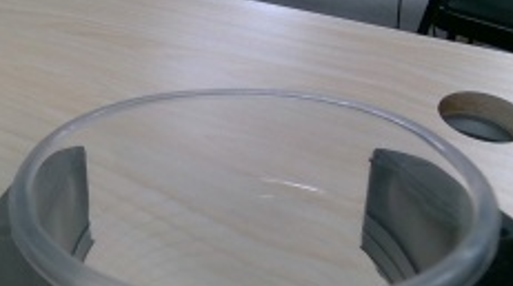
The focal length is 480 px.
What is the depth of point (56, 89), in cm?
33.1
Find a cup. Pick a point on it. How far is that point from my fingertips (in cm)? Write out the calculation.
Where the fingertips would meet: at (223, 180), depth ≈ 11.2 cm
Cup: at (216, 169), depth ≈ 15.6 cm
Ahead = object depth - fingertip depth = 15.6 - 11.2 = 4.4 cm
Right of the fingertips ≈ 0.1 cm
Down from the fingertips ≈ -0.1 cm
Total distance = √(ahead² + right² + down²) = √(4.4² + 0.1² + (-0.1)²) = 4.4 cm
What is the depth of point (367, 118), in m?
0.122
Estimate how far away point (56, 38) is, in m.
0.386
